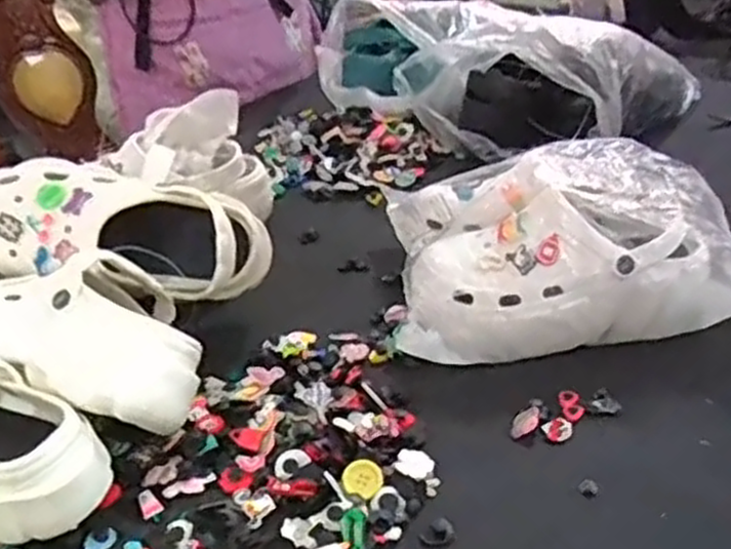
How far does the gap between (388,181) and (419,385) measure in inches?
15.74

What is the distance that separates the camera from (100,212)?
0.707 metres

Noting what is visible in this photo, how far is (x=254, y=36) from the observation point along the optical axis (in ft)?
4.350

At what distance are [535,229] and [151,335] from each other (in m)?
0.316

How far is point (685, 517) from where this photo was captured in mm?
521

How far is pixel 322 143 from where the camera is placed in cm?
106.8

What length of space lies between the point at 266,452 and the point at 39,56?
4.779 feet

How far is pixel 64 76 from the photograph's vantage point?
5.938 feet

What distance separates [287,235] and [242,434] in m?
0.339

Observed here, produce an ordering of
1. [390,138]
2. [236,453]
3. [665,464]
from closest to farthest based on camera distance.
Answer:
[665,464]
[236,453]
[390,138]

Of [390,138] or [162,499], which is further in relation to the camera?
[390,138]

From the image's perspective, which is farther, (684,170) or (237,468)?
(684,170)

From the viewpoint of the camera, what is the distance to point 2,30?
5.825 feet

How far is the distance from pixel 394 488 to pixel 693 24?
1111mm

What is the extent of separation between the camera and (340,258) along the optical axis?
0.874 meters

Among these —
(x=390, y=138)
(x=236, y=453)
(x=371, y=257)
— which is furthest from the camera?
(x=390, y=138)

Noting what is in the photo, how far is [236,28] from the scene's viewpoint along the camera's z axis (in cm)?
131.2

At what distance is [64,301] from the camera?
2.012 ft

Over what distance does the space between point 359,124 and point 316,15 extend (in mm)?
422

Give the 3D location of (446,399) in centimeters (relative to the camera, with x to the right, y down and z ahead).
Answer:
(6.6, 10.2, 63.2)

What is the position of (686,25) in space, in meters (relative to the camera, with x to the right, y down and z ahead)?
(0.547, -0.419, 1.354)

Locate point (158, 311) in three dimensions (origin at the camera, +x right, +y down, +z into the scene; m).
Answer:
(-0.175, 0.034, 0.693)

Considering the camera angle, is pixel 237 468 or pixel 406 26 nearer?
pixel 237 468
